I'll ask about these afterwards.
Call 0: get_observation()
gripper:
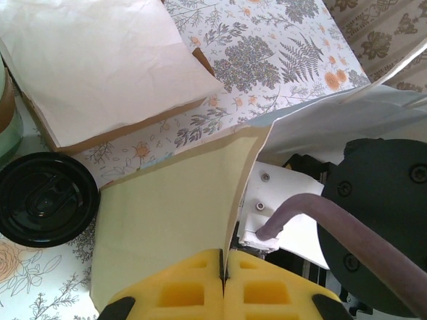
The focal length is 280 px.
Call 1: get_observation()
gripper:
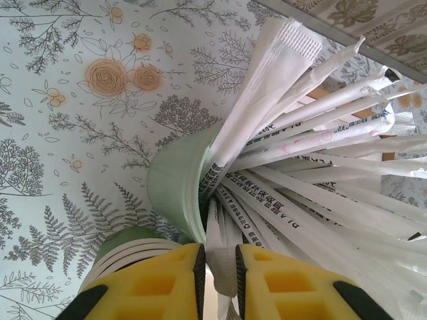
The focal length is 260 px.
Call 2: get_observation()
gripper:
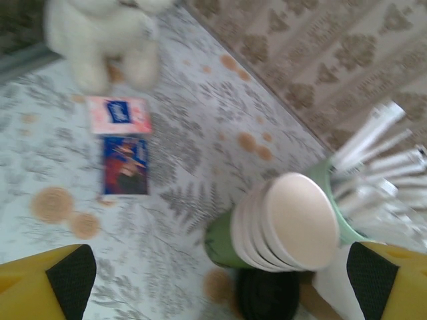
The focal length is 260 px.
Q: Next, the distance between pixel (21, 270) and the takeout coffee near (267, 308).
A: 329 millimetres.
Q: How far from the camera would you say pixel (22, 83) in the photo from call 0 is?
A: 280 millimetres.
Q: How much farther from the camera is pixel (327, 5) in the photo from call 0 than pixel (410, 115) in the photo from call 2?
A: 240 millimetres.
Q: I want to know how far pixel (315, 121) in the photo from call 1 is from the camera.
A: 147 millimetres.
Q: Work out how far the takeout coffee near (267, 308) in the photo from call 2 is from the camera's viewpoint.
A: 333 millimetres.
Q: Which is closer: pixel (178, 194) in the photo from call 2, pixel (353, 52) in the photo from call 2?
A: Pixel (178, 194) in the photo from call 2.
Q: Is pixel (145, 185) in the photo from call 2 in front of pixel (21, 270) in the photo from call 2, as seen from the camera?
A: No.
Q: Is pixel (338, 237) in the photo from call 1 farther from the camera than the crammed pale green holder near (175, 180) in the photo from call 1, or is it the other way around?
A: The crammed pale green holder near (175, 180) in the photo from call 1.
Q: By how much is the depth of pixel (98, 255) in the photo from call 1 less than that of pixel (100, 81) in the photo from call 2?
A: 105 millimetres.
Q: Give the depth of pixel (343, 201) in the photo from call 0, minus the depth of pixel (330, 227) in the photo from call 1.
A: -52 millimetres.
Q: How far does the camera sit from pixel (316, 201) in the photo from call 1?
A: 155 millimetres.
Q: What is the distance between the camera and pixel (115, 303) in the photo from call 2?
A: 271 millimetres.
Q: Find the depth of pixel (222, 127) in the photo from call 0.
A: 426 millimetres.
